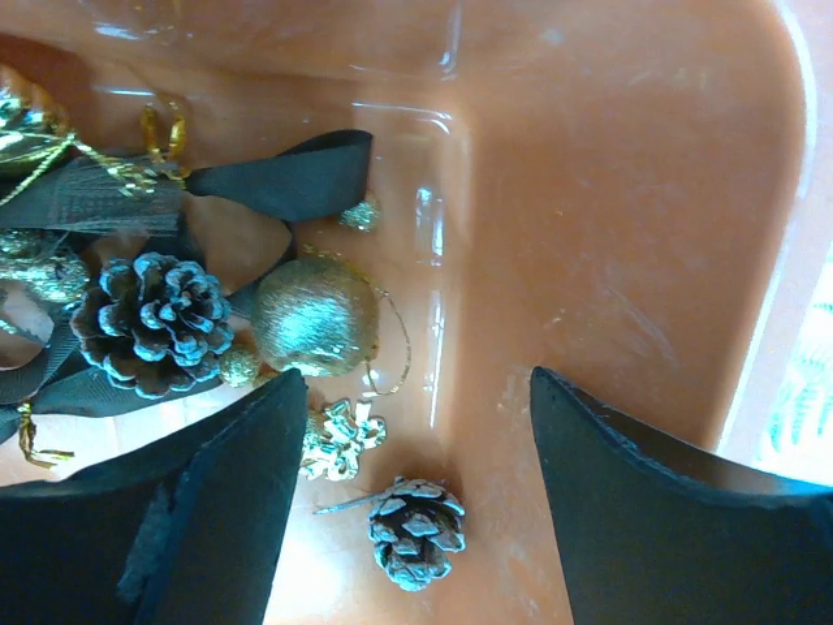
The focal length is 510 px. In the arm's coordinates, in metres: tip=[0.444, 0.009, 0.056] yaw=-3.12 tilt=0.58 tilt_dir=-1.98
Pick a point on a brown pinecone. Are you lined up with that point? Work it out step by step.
Brown pinecone: at (151, 324)
Going straight down, the gripper lands at: (388, 336)
Error right in the image: about -0.070 m
Error up in the image: about 0.024 m
Image right, in the arm's axes = (cos(yaw), sin(yaw)) = (cos(-3.12), sin(-3.12)) = (-1.000, -0.022)
Image up, in the arm's axes = (-sin(yaw), cos(yaw)) = (0.022, -1.000)
Move = error right * image right + error up * image up = -0.070 * (-1.000, -0.022) + 0.024 * (0.022, -1.000) = (0.071, -0.022) m
Goal = tip + move = (0.444, 0.009) + (0.071, -0.022) = (0.515, -0.013) m
Distance to move = sqrt(0.071^2 + (-0.022)^2) = 0.074 m
Lined up (within 0.02 m)? 0.074 >= 0.02, so no
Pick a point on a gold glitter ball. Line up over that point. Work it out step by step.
Gold glitter ball: at (362, 218)
Going straight down, the gripper lands at: (388, 336)
Error right in the image: about -0.008 m
Error up in the image: about 0.044 m
Image right, in the arm's axes = (cos(yaw), sin(yaw)) = (cos(-3.12), sin(-3.12)) = (-1.000, -0.022)
Image up, in the arm's axes = (-sin(yaw), cos(yaw)) = (0.022, -1.000)
Move = error right * image right + error up * image up = -0.008 * (-1.000, -0.022) + 0.044 * (0.022, -1.000) = (0.009, -0.044) m
Goal = tip + move = (0.444, 0.009) + (0.009, -0.044) = (0.453, -0.035) m
Distance to move = sqrt(0.009^2 + (-0.044)^2) = 0.045 m
Already lined up (within 0.02 m)? 0.045 >= 0.02, so no
